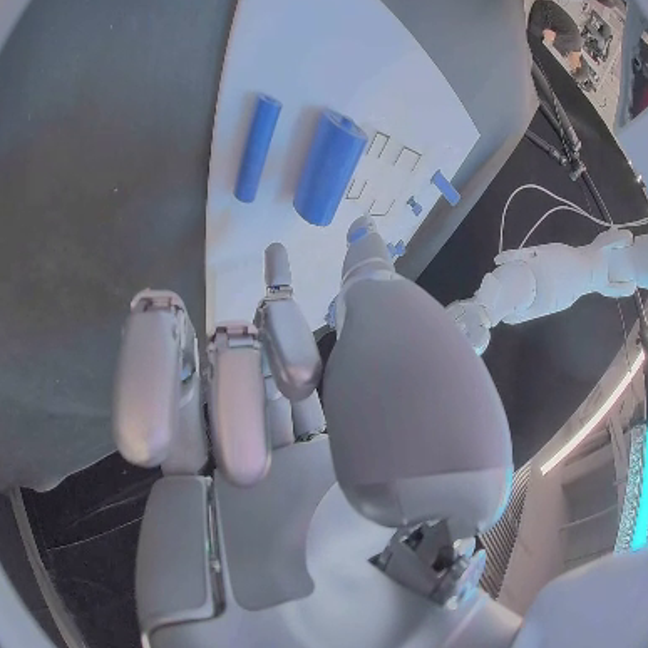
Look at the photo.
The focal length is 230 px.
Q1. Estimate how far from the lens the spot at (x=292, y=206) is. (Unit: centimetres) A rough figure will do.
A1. 17

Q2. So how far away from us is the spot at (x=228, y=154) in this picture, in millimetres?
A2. 107

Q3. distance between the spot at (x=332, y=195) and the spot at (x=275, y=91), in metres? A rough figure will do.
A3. 0.06

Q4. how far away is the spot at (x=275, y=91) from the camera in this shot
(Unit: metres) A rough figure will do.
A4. 0.09

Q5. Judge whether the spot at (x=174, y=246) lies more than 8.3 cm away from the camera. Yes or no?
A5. yes

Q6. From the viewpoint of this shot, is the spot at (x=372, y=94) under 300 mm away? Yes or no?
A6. yes

